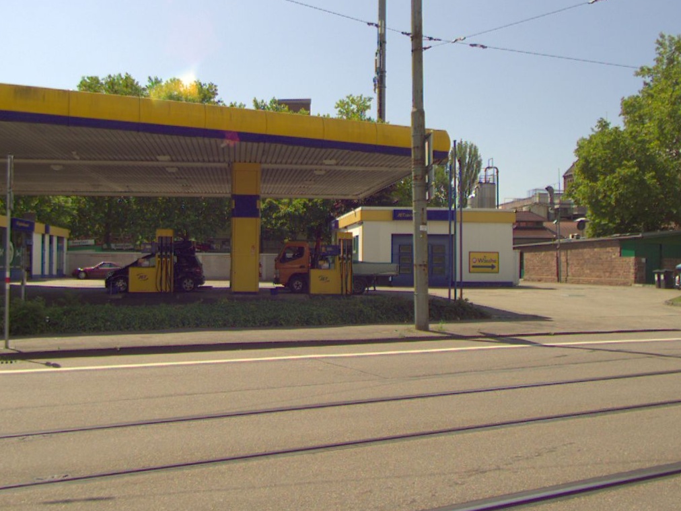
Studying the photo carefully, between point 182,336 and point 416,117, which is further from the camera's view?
point 416,117

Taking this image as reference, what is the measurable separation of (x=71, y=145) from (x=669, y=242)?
41.3 meters

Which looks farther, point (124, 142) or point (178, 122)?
point (124, 142)

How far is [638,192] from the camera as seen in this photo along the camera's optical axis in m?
48.1

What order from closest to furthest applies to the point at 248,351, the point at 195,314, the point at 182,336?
the point at 248,351 < the point at 182,336 < the point at 195,314

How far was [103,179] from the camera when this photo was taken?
31.0 m

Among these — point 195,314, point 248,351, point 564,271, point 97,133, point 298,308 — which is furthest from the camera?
point 564,271

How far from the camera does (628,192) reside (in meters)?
48.2

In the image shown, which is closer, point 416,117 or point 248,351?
point 248,351

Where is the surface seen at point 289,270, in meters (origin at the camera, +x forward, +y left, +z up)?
(27.98, 2.23, -0.62)

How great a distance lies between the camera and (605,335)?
1487 cm

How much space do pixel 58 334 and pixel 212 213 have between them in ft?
155

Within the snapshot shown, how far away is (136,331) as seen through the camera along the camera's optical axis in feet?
43.2

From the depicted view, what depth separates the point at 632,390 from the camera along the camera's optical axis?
8.23 m

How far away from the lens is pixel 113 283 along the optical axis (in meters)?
23.0

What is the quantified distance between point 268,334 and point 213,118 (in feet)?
24.4

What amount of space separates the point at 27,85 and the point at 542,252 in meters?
48.5

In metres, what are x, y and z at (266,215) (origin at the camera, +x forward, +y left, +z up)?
(48.98, 5.63, 2.87)

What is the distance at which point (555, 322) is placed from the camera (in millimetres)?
17426

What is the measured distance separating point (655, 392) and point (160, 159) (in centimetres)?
1858

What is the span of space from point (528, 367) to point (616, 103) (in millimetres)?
50189

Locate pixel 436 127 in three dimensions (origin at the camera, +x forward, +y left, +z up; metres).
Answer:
(21.57, -3.03, 3.94)

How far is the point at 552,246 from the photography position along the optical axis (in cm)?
5580
